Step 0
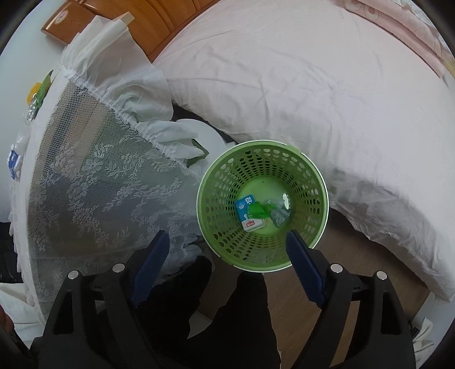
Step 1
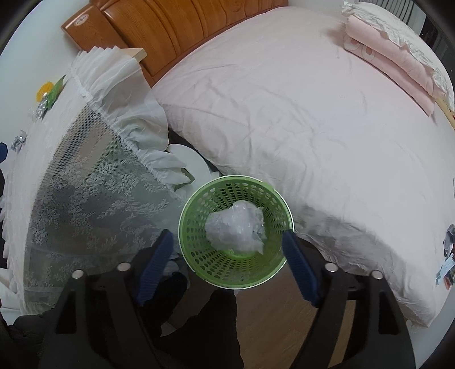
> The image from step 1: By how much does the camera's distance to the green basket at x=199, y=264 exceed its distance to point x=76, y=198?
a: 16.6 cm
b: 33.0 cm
a: 16.6 cm
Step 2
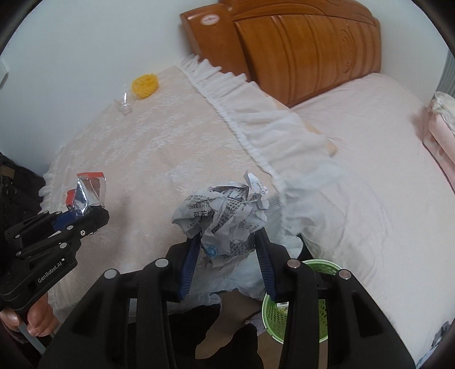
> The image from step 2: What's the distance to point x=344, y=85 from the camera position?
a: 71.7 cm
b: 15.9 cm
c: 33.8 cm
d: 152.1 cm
a: 71.7 cm
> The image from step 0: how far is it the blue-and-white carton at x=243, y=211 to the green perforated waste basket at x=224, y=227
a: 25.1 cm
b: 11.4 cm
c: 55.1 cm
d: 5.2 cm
b: 11.4 cm
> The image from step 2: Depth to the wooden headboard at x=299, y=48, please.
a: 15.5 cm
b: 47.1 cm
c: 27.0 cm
b: 47.1 cm
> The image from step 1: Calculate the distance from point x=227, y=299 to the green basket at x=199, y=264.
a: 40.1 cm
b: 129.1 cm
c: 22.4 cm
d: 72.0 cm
a: 40.1 cm
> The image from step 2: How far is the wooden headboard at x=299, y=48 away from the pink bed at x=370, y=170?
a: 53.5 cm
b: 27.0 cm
a: 53.5 cm
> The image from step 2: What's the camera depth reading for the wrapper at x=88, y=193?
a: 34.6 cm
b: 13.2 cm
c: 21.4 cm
b: 13.2 cm
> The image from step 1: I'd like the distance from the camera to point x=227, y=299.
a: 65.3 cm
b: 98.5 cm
a: 65.3 cm
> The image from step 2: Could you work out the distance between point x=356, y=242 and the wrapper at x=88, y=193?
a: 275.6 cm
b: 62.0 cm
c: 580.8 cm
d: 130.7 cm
b: 62.0 cm
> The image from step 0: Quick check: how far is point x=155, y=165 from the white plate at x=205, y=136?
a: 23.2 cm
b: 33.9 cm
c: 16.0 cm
a: 23.2 cm
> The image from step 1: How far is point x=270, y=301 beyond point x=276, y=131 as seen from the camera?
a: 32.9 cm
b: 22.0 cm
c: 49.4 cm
a: 32.9 cm
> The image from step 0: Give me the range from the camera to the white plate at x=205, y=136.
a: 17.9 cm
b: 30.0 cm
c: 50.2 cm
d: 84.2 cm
c: 50.2 cm
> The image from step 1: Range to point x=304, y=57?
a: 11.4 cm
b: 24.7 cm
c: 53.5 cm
c: 53.5 cm
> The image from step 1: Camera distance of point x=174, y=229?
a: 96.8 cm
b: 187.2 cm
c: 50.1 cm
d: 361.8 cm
c: 50.1 cm
